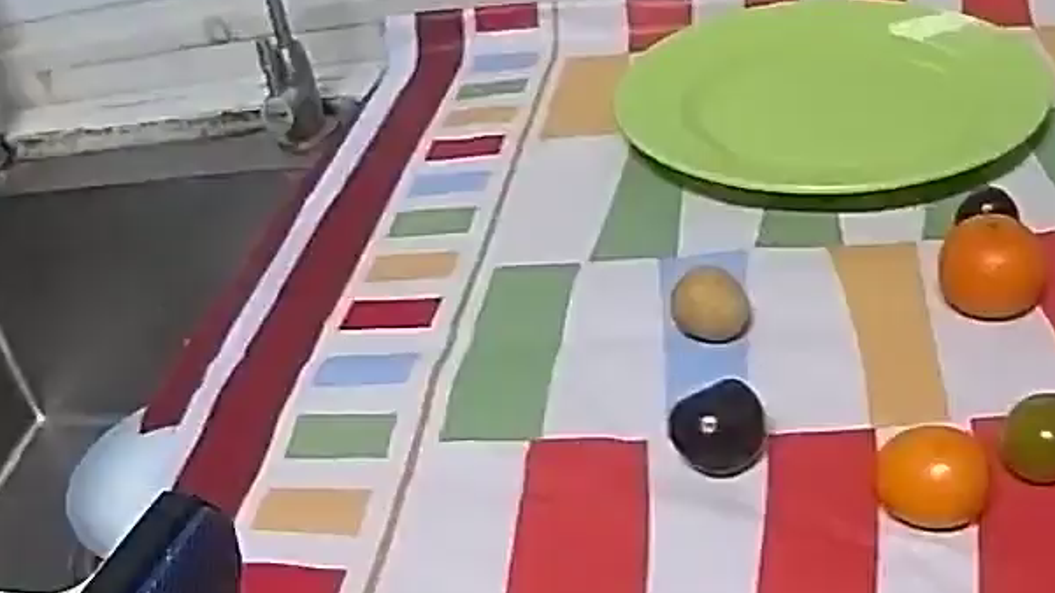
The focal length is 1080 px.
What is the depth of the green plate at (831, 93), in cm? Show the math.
Real size: about 21.7 cm
Edge pixels: (617, 96), (1050, 96)
Apparent size = 1050 - 617 = 433 px
Distance from the camera = focal length * real size / apparent size = 1080 * 21.7 / 433 = 54.1 cm
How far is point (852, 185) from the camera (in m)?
0.448
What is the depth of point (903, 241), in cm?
43.9
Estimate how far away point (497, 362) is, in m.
0.394
